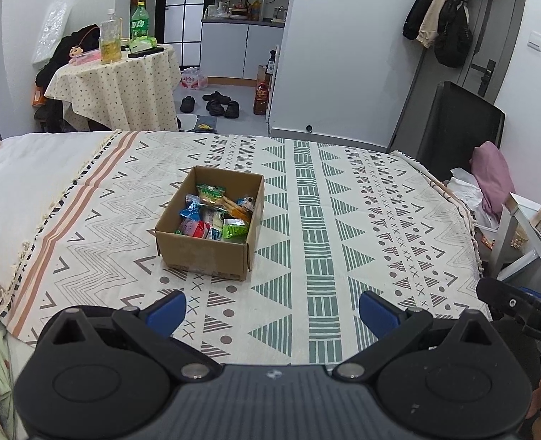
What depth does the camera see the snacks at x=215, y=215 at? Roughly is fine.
50 cm
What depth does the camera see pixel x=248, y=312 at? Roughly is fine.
41 cm
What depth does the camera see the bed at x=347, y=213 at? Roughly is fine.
62 cm
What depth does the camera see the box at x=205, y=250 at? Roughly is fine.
39 cm
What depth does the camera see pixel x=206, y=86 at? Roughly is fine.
247 cm
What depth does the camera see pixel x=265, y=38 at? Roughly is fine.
225 cm
